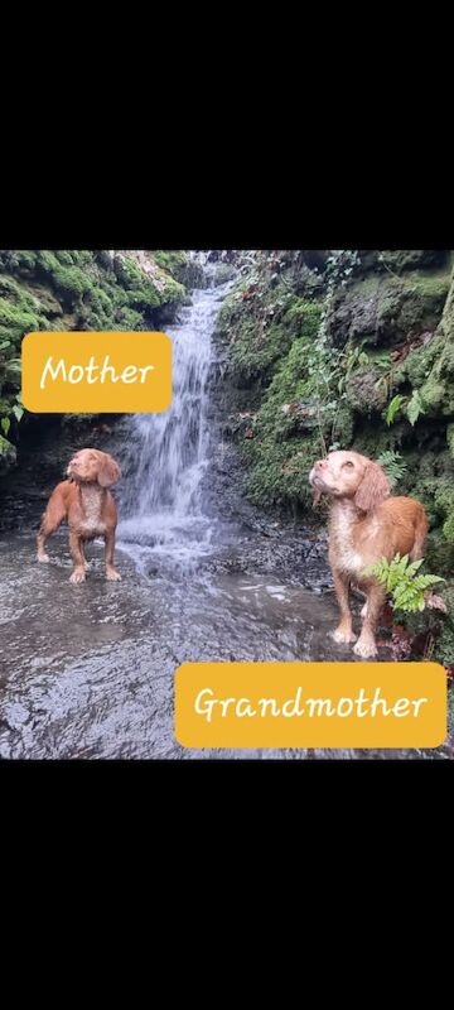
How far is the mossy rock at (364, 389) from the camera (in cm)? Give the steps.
Endpoints: (367, 365), (367, 414)
Physical size ≈ 35.1 cm
Apparent size = 414 − 365 = 49 px
Focal length ≈ 480 px
Distance = focal length × physical size / apparent size = 480 × 35.1 / 49 = 343.8 cm
